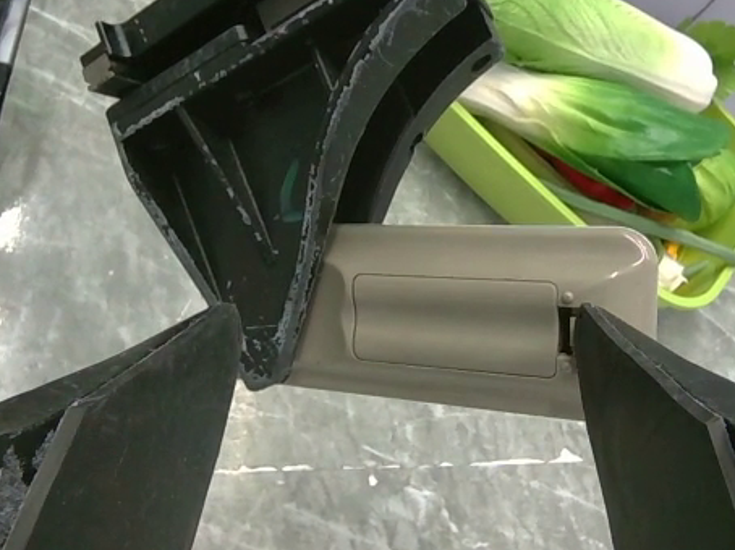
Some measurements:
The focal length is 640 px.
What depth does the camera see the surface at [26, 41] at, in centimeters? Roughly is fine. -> Looks like 47cm.
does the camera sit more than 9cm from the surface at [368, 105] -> yes
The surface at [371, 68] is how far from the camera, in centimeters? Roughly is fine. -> Approximately 15cm.
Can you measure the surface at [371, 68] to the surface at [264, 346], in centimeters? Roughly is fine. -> 8cm
